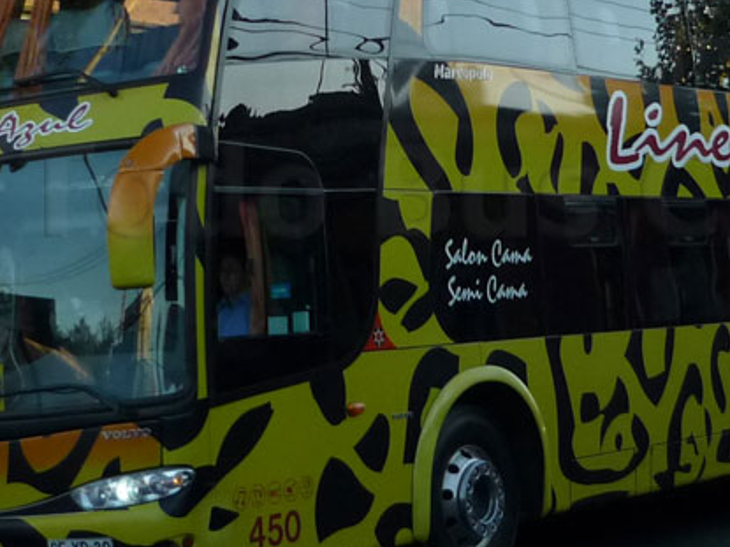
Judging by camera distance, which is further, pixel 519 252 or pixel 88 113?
pixel 519 252

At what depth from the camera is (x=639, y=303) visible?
11.0 m

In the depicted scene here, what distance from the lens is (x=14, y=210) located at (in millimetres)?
8276

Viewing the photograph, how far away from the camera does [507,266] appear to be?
32.6 feet

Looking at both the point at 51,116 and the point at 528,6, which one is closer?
the point at 51,116

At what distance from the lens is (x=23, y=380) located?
8147 millimetres

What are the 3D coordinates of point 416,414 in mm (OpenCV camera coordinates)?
(277, 760, 9192)

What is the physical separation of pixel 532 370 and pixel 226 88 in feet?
9.52

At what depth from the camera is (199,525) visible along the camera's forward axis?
789 centimetres

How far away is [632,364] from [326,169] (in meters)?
3.05

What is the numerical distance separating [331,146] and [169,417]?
180 cm

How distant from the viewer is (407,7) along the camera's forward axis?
9.47 metres

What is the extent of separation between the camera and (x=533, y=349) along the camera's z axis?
1009cm

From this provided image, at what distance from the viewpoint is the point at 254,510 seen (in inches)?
321

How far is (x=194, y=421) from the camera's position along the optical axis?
7.87 metres

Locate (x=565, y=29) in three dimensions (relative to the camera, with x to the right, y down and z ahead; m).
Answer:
(1.27, -1.55, 10.60)

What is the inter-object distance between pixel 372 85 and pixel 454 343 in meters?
1.54

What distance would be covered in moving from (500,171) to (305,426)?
226 centimetres

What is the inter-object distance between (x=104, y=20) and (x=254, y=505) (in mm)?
2549

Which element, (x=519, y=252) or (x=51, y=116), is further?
(x=519, y=252)

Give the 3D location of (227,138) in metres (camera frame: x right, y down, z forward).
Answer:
(-0.66, -0.66, 8.16)
